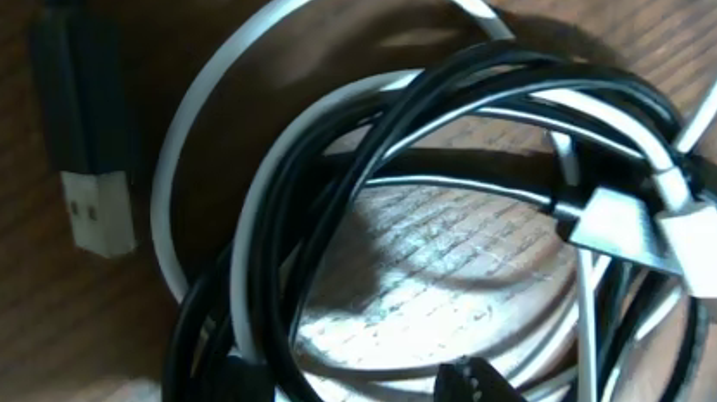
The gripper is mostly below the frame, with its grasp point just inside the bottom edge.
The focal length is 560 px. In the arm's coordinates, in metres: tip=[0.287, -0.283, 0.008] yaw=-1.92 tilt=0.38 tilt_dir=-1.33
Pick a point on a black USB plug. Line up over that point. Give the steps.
Black USB plug: at (85, 140)
Spot straight below the gripper: (326, 345)
Error right in the picture ≈ -0.036 m
Error up in the picture ≈ 0.044 m
Picture right, in the arm's axes = (cos(yaw), sin(yaw)) = (cos(-1.92), sin(-1.92)) = (-0.342, -0.940)
Picture up, in the arm's axes = (-sin(yaw), cos(yaw)) = (0.940, -0.342)
Move = error right × picture right + error up × picture up = -0.036 × (-0.342, -0.940) + 0.044 × (0.940, -0.342) = (0.054, 0.019) m
Target = tip + move = (0.287, -0.283) + (0.054, 0.019) = (0.341, -0.264) m
Length of the move = √(0.054² + 0.019²) = 0.057 m
Lined up before the move (within 0.02 m)? 0.057 ≥ 0.02, so no
